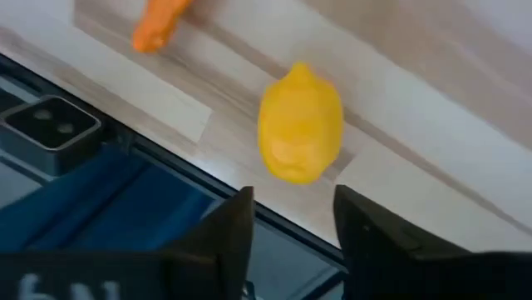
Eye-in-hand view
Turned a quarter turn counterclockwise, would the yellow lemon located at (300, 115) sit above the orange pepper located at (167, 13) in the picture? yes
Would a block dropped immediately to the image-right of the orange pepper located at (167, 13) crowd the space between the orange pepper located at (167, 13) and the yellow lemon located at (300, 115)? yes
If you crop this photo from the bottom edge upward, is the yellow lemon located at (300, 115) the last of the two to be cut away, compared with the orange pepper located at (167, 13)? no
